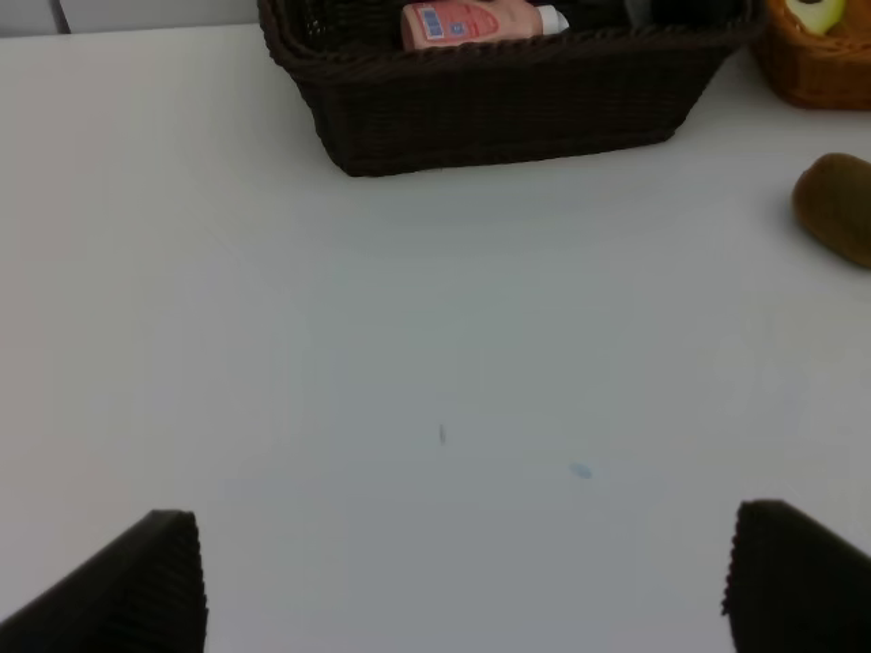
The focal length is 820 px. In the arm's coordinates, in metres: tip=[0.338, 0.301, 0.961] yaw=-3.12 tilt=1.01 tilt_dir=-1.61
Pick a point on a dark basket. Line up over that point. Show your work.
Dark basket: at (504, 95)
Going straight down, the gripper lands: below the picture
Offset right in the picture ≈ 0.058 m
Offset up in the picture ≈ 0.354 m
Picture right, in the arm's axes = (cos(yaw), sin(yaw)) = (cos(-3.12), sin(-3.12)) = (-1.000, -0.022)
Picture up, in the arm's axes = (-sin(yaw), cos(yaw)) = (0.022, -1.000)
Move = offset right · picture right + offset up · picture up = 0.058 · (-1.000, -0.022) + 0.354 · (0.022, -1.000) = (-0.050, -0.355) m
Target = tip + move = (0.338, 0.301) + (-0.050, -0.355) = (0.288, -0.054) m
Length of the move = √((-0.050)² + (-0.355)²) = 0.359 m
Lined up already (within 0.02 m)? 0.359 ≥ 0.02, so no
